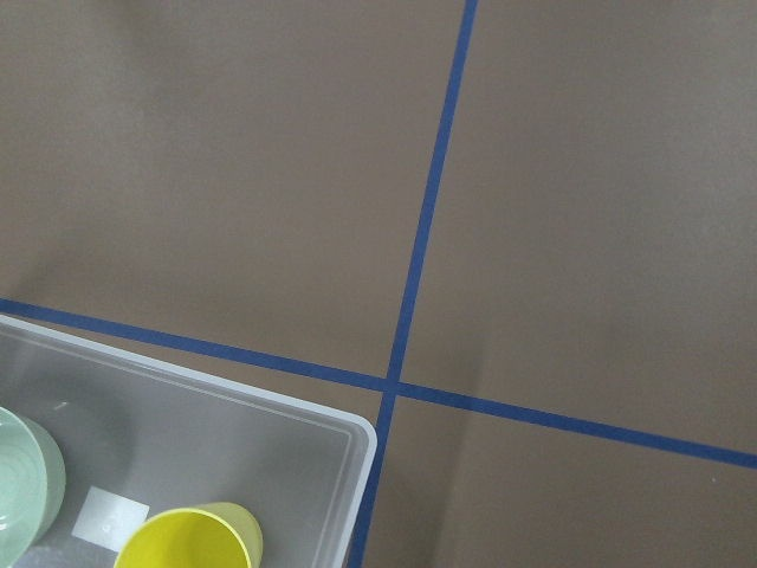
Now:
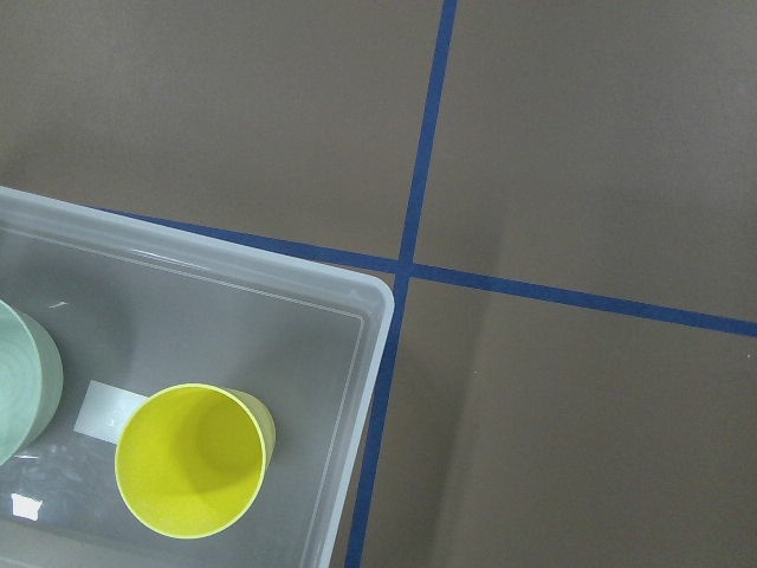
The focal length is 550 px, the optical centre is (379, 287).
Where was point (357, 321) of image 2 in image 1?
[345, 436]
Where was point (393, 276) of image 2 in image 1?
[381, 394]
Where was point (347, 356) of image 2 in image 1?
[334, 470]
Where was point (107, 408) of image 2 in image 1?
[104, 514]
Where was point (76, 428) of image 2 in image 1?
[74, 533]
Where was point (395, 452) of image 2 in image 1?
[377, 567]
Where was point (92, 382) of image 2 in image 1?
[92, 488]
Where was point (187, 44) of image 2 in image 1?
[200, 172]
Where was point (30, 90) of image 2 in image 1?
[53, 209]
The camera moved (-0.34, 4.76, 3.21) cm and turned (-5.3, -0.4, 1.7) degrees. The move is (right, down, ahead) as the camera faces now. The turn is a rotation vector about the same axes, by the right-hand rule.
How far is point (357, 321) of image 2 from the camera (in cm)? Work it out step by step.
In image 1: (345, 436)
Lens distortion: small
With the camera's turn undone = (345, 436) rotated by (5.3, 0.4, -1.7) degrees = (353, 383)
Shift in y = 383 - 321 = 62 px
Pixels from centre = 383 - 287 = 96 px
Depth = (focal length × move down - pixels from centre × move ahead) / shift = (550 × 4.76 - 96 × 3.21) / 62 = (2618 - 308.16) / 62 = 2309.84 / 62 = 37.3 cm
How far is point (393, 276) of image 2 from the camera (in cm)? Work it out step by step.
In image 1: (381, 394)
Lens distortion: small
With the camera's turn undone = (381, 394) rotated by (5.3, 0.4, -1.7) degrees = (387, 342)
Shift in y = 342 - 276 = 66 px
Pixels from centre = 342 - 287 = 55 px
Depth = (focal length × move down - pixels from centre × move ahead) / shift = (550 × 4.76 - 55 × 3.21) / 66 = (2618 - 176.55) / 66 = 2441.45 / 66 = 37.0 cm
